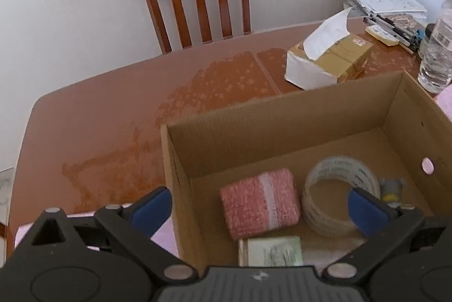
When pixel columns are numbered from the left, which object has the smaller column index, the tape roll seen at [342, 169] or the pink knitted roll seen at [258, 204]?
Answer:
the pink knitted roll
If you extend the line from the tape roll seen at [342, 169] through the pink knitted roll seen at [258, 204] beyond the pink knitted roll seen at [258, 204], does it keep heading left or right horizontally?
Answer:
left
